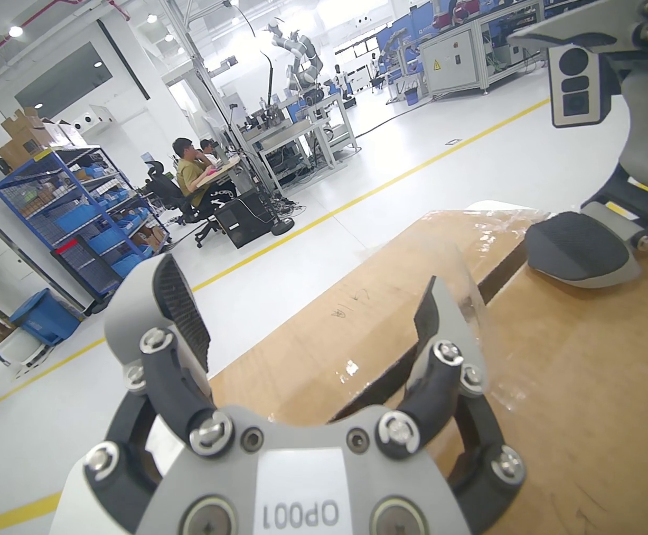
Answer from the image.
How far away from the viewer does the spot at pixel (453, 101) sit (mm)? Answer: I'd estimate 3706 mm.
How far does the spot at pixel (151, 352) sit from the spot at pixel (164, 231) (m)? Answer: It's about 4.852 m.
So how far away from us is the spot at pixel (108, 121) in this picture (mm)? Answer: Looks like 4229 mm.
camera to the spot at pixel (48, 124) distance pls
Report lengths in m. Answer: That's 2.497 m.
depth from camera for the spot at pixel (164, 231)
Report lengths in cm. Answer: Maybe 408.3 cm.
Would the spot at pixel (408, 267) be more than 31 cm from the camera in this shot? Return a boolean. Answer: False
